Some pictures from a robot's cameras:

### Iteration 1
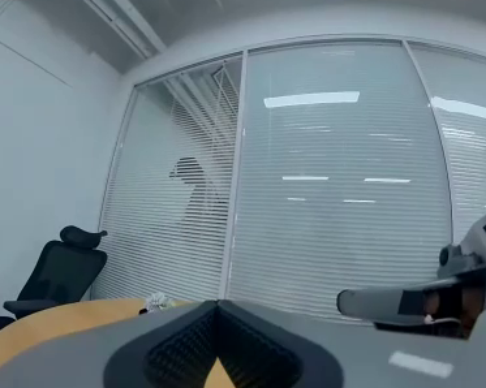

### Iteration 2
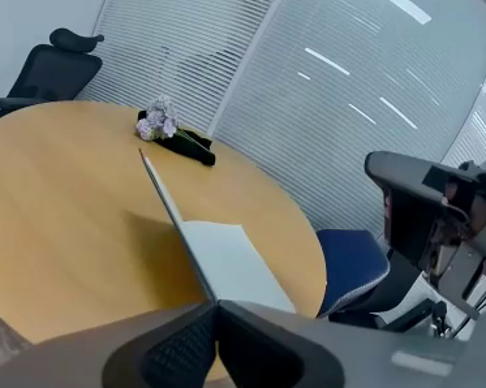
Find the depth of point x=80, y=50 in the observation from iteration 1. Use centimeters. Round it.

It's 118 cm away.

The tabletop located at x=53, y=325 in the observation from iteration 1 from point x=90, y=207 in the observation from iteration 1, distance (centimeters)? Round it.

Roughly 120 cm in a straight line.

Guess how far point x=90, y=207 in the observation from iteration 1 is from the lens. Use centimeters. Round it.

I'd say 129 cm.

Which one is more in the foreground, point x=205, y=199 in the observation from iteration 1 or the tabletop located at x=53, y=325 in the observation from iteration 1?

Closer: the tabletop located at x=53, y=325 in the observation from iteration 1

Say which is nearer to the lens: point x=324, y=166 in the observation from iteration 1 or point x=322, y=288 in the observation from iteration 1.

Point x=322, y=288 in the observation from iteration 1, I think.

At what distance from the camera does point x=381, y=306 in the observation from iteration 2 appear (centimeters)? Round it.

It's roughly 87 cm from the lens.

